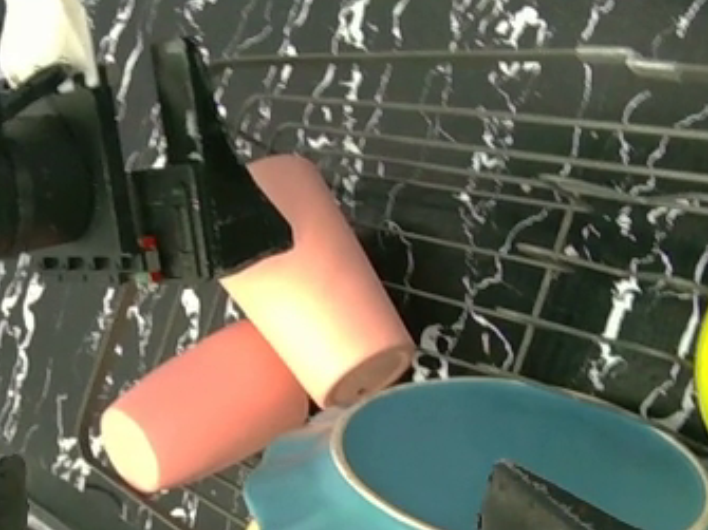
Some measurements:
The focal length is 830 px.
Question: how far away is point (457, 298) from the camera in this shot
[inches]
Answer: Its depth is about 19.1 inches.

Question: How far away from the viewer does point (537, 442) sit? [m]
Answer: About 0.335 metres.

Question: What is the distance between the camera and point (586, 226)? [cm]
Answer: Its depth is about 45.3 centimetres.

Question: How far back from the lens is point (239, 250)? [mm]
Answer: About 380 millimetres.

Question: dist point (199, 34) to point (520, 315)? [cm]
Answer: Close to 38.8 centimetres.

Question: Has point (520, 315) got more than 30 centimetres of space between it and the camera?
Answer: Yes.

